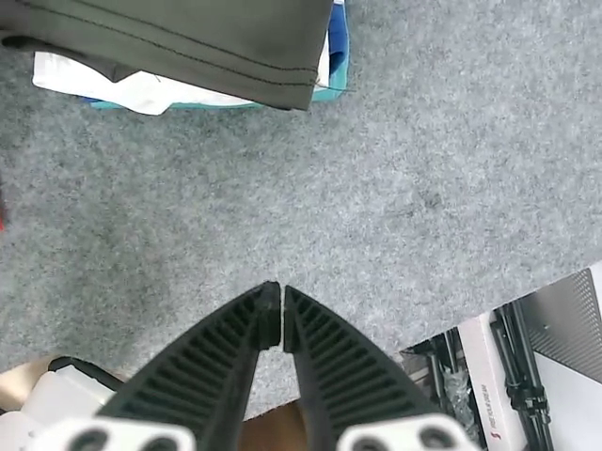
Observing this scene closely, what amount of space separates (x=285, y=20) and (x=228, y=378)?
0.15 metres

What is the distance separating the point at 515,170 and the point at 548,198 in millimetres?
40

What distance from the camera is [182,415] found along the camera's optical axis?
0.272 feet

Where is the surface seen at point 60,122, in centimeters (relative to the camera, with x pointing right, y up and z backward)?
(-13.9, 5.8, -23.7)

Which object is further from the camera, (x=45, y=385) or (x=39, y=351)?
(x=39, y=351)

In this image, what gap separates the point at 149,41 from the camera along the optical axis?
17.3 cm

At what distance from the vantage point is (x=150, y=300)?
266 mm

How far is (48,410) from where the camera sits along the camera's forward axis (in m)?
0.20

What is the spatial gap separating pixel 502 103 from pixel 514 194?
0.07m

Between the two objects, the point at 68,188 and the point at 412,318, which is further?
the point at 412,318

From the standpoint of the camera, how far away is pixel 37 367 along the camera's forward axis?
0.832 feet

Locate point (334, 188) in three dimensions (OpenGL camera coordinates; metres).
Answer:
(0.016, 0.026, -0.288)

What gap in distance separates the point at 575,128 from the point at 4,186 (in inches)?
15.50

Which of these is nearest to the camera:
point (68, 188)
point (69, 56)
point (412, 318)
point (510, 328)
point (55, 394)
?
point (69, 56)

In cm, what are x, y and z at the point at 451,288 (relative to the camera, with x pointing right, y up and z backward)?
(10.9, -4.9, -32.8)

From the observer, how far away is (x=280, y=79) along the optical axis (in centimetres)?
18.5

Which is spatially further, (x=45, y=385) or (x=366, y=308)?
(x=366, y=308)

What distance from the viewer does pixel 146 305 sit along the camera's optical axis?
266 mm

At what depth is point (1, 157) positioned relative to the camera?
0.760ft

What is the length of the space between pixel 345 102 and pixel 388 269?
0.12 meters

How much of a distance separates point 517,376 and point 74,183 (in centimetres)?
116.8

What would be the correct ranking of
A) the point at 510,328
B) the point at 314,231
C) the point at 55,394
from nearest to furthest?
the point at 55,394, the point at 314,231, the point at 510,328

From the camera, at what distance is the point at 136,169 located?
0.825ft
